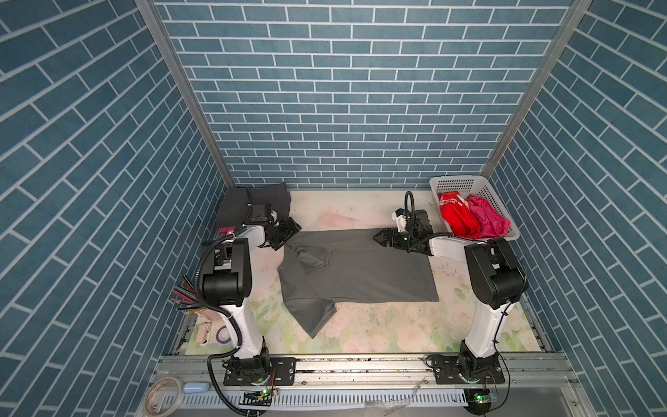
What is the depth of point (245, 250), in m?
0.555
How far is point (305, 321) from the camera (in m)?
0.844
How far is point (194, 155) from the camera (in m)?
0.954
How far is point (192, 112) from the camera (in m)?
0.932
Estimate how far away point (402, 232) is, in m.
0.905
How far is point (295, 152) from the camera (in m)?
1.105
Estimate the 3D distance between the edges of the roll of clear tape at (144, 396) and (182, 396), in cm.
10.5
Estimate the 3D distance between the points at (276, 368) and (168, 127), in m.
0.815
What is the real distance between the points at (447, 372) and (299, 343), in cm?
45.2
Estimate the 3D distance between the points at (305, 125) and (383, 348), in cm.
84.4
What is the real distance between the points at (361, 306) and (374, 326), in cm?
7.7
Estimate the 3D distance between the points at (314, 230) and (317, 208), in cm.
11.5
